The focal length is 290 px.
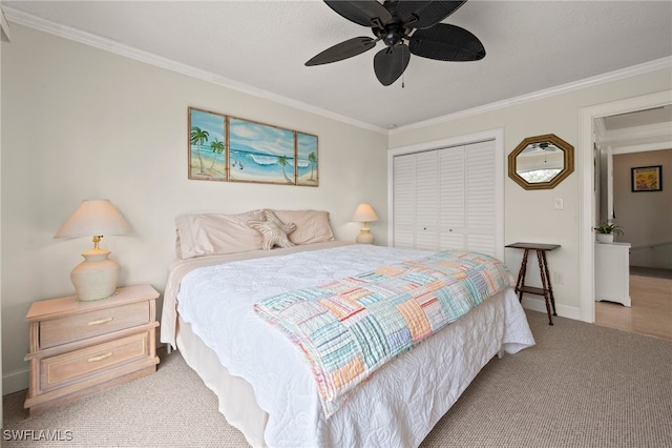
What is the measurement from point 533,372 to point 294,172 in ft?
9.26

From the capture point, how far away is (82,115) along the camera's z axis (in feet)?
6.85

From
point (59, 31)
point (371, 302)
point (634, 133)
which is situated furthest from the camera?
point (634, 133)

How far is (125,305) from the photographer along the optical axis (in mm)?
1909

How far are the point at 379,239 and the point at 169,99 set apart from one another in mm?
3172

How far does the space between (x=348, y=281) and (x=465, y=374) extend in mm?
912

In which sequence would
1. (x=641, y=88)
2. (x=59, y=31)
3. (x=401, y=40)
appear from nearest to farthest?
1. (x=401, y=40)
2. (x=59, y=31)
3. (x=641, y=88)

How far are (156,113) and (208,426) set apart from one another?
7.63 ft

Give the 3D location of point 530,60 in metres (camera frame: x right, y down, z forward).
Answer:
(1.65, -1.38, 2.46)

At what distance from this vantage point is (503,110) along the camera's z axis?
342 centimetres

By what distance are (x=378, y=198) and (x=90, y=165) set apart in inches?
134

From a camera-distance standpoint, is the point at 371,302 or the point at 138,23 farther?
the point at 138,23

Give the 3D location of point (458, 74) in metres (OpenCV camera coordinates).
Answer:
(1.13, -1.39, 2.69)

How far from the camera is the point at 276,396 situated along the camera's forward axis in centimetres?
101

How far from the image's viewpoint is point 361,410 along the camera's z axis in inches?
42.0

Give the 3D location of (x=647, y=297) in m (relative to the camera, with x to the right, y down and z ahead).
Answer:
(3.99, 0.94, 3.71)

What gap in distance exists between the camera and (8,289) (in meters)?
1.84

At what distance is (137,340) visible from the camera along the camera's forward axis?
6.40ft

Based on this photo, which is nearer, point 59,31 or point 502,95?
point 59,31

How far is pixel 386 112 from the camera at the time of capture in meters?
3.70

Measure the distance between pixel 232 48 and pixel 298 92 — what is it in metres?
0.92

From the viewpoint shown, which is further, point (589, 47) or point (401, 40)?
point (589, 47)

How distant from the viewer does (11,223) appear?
185 cm
